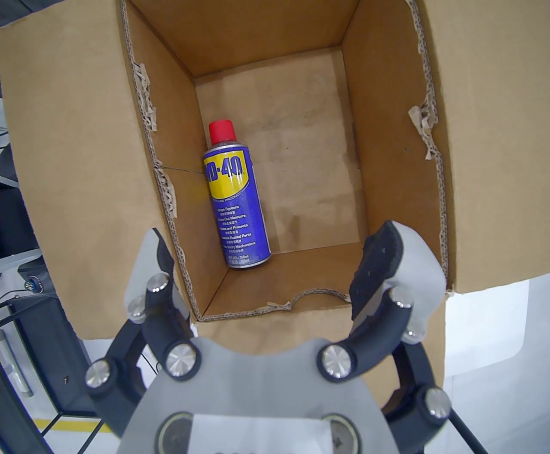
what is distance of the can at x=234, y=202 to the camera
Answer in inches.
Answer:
approximately 10.2 inches
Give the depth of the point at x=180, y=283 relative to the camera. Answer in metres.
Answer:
approximately 0.180 metres
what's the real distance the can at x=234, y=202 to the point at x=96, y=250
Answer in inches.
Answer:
approximately 5.7 inches
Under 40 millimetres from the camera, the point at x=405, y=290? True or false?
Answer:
false
